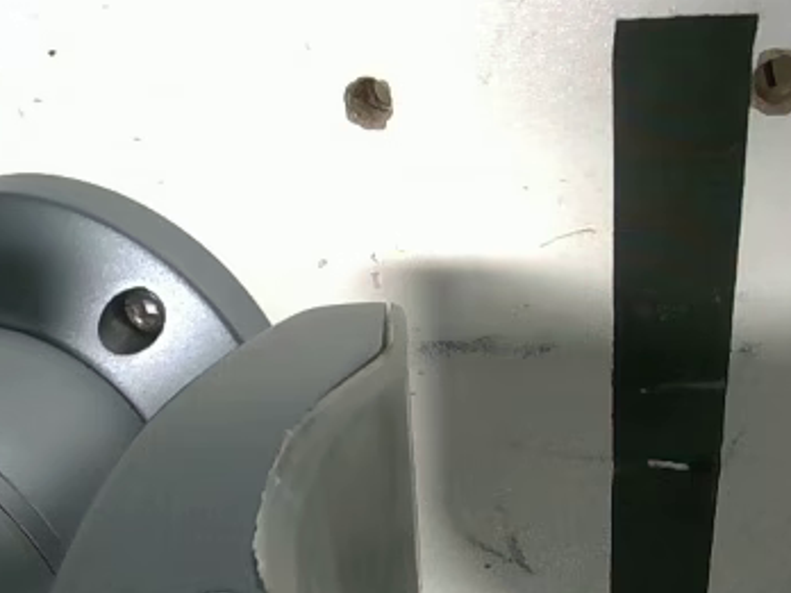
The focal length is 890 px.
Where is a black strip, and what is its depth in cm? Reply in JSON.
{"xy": [683, 71], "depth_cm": 13.2}
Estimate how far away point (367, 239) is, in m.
0.163
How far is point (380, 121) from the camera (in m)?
0.150
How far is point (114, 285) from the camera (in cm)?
16.7
